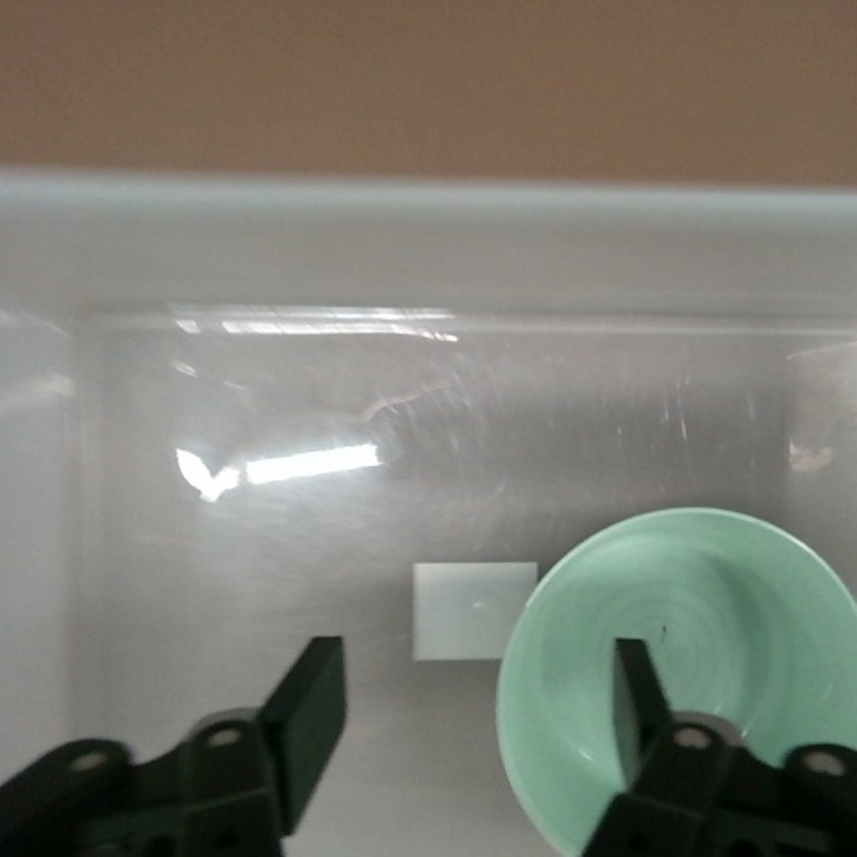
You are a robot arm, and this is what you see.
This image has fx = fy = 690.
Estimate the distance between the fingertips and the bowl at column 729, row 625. 5.2 inches.
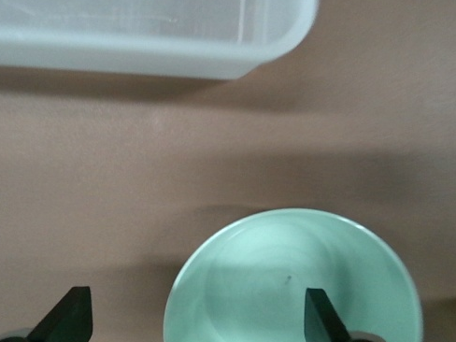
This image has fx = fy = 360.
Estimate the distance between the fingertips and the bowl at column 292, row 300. 2.8 inches.
